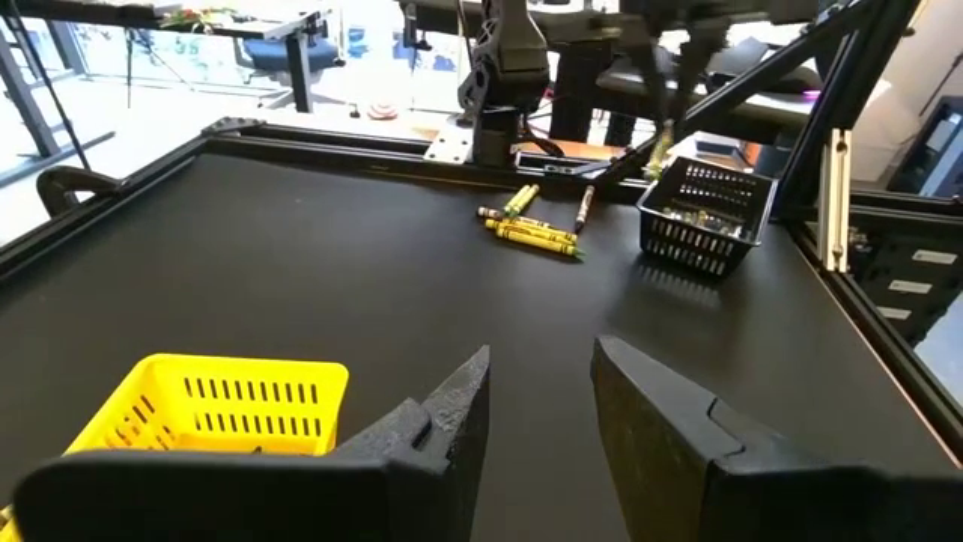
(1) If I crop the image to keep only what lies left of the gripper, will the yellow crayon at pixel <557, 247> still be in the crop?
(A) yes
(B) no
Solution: (B) no
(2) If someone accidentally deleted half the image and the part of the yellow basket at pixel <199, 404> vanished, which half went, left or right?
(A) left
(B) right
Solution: (A) left
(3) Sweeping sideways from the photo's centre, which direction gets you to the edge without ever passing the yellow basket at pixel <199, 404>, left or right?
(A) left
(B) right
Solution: (B) right
